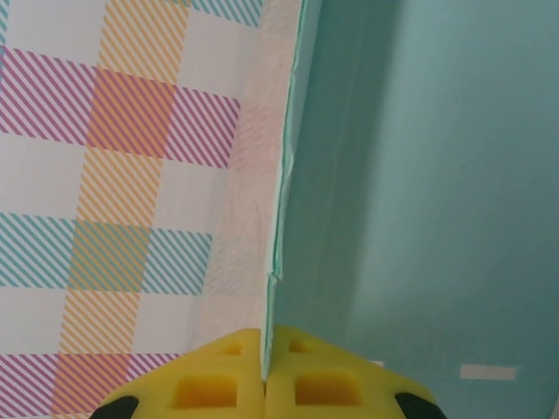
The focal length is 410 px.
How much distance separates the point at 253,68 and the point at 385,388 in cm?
43.9

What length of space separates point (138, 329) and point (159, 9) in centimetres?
39.1

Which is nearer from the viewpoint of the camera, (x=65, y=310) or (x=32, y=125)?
(x=32, y=125)

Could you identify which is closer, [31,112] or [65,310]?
[31,112]

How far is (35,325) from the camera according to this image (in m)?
0.478

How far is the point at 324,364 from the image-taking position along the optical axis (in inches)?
2.93

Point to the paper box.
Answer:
(455,154)

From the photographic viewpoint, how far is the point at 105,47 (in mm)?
428

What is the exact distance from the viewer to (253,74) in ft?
1.503

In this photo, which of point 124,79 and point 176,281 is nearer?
point 124,79

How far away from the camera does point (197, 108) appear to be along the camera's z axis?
0.482 m

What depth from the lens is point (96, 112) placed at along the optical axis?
44.2 centimetres

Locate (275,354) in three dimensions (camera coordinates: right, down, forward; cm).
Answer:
(-0.1, 2.7, 7.8)

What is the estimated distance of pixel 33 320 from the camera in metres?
0.476

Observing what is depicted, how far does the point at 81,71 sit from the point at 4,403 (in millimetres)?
412

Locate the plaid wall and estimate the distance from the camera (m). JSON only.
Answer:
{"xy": [91, 123], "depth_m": 0.443}

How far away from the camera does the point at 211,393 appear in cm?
7.4

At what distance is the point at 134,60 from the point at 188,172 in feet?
0.463

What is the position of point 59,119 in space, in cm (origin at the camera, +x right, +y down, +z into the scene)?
(-24.0, -9.9, 43.0)
